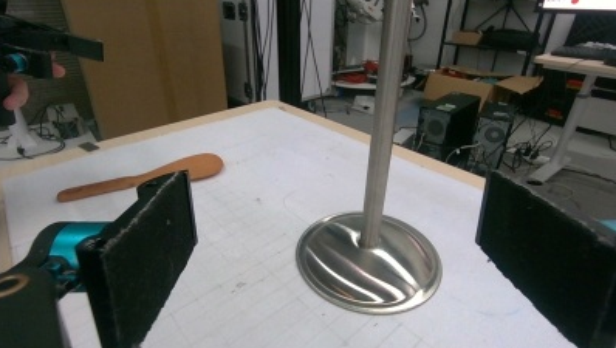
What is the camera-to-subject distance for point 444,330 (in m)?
0.276

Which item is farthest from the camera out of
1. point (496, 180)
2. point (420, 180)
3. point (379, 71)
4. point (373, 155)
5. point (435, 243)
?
point (420, 180)

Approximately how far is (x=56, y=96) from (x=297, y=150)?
2.197 metres

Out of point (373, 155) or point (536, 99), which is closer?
point (373, 155)

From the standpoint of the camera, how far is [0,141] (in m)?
2.047

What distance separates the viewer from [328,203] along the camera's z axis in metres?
0.435

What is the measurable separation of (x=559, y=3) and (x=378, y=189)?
63.68 inches

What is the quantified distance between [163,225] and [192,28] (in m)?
2.108

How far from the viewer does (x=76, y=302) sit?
294 millimetres

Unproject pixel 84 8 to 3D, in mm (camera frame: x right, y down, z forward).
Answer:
(-1085, -804, 1589)

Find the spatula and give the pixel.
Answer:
(138, 177)

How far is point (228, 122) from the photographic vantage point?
2.281ft

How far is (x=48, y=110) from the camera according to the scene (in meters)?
2.040

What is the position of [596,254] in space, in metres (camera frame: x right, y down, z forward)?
(0.050, 0.014, 0.059)

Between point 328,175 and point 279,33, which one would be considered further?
point 279,33

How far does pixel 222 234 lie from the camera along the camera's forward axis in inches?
14.91

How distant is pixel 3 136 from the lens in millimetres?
2107

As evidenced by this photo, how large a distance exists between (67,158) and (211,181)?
274mm
